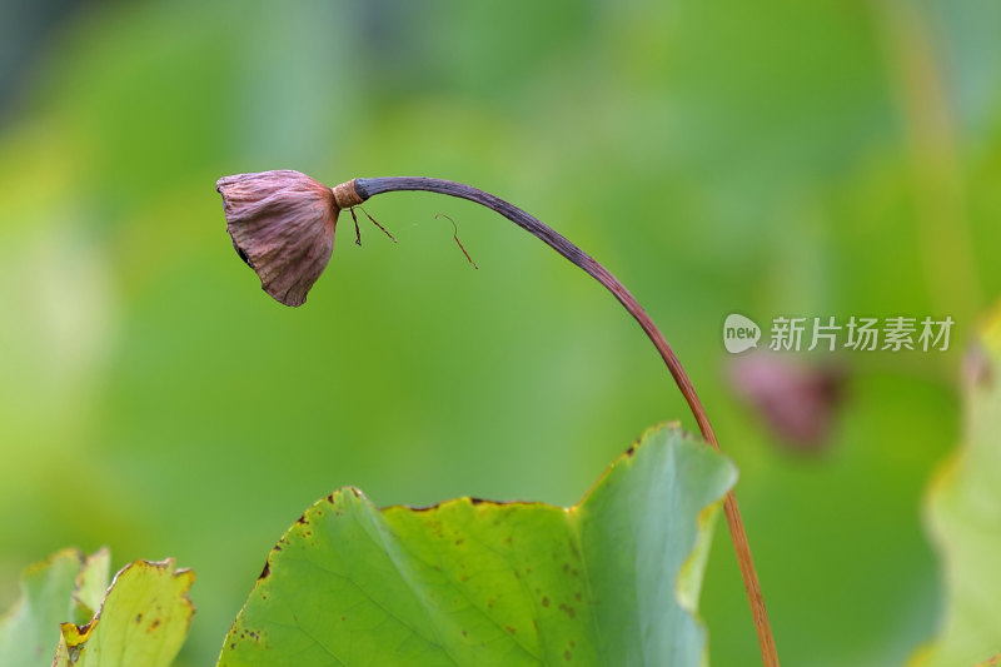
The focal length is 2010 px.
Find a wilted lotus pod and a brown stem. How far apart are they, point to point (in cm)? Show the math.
Wilted lotus pod: at (283, 227), depth ≈ 110.3 cm
Brown stem: at (647, 327), depth ≈ 111.4 cm
Difference across the image ≈ 20.8 cm
Depth difference = 111.4 - 110.3 = 1.1 cm
Straight-line distance = √(difference across the image² + depth difference²) = √(20.8² + 1.1²) = 20.8 cm
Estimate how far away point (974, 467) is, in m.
1.53
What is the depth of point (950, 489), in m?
1.55
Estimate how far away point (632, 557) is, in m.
1.19
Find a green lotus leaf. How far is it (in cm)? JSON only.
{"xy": [497, 576], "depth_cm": 120.0}
